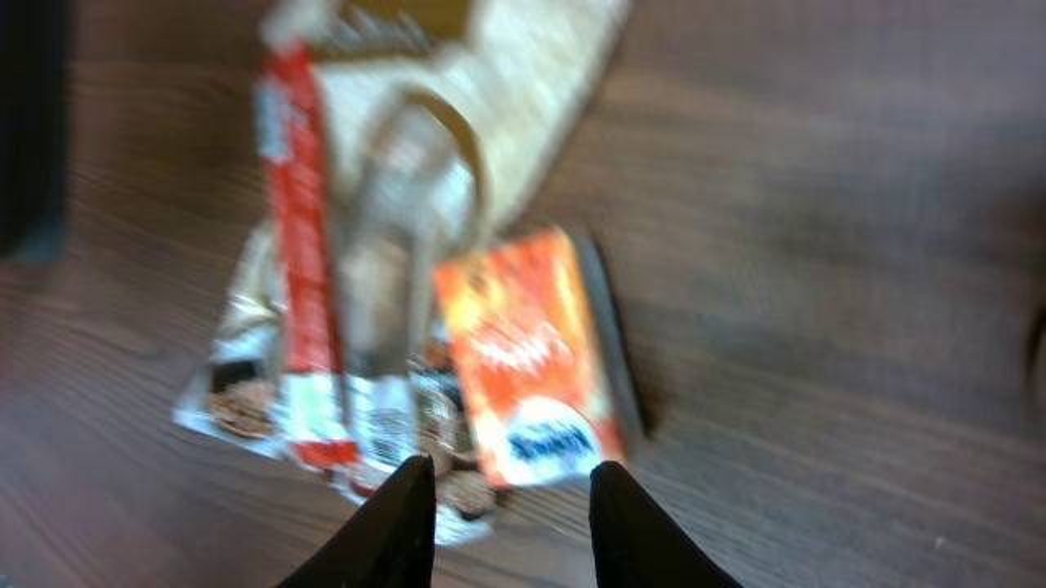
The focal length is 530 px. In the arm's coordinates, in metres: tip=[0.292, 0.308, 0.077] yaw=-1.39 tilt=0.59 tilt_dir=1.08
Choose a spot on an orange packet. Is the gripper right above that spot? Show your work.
Orange packet: pixel (528, 342)
Where the gripper would land: (644, 381)
Offset right in the picture ≈ -0.029 m
Offset up in the picture ≈ 0.014 m
Picture right, in the arm's axes = (cos(yaw), sin(yaw)) = (cos(-1.39), sin(-1.39)) = (0.180, -0.984)
Picture up, in the arm's axes = (-sin(yaw), cos(yaw)) = (0.984, 0.180)
Move = offset right × picture right + offset up × picture up = -0.029 × (0.180, -0.984) + 0.014 × (0.984, 0.180) = (0.009, 0.031) m
Goal = tip + move = (0.292, 0.308) + (0.009, 0.031) = (0.301, 0.339) m
Distance to move = √(0.009² + 0.031²) = 0.032 m
Lined up (within 0.02 m)? 0.032 ≥ 0.02, so no
